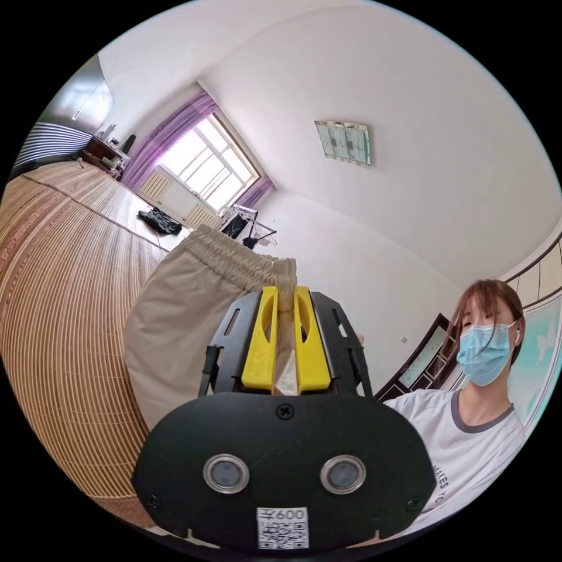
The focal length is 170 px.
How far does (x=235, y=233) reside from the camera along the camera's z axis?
5.65 meters
